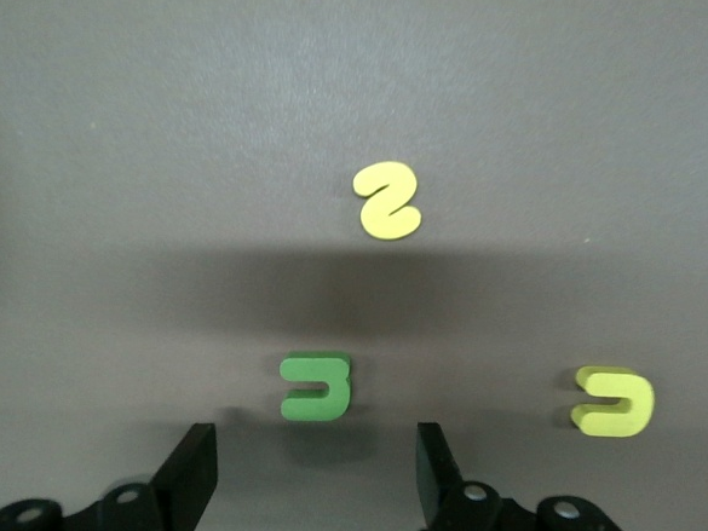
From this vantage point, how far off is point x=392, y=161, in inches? Its depth is about 6.1 in.
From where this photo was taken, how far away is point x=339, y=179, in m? Approximately 0.157 m.
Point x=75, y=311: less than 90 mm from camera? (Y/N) N
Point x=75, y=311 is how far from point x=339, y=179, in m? It's about 0.104 m.
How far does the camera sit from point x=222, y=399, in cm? That's 16.8 cm.
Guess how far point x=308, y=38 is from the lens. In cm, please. 15.0 cm, roughly.
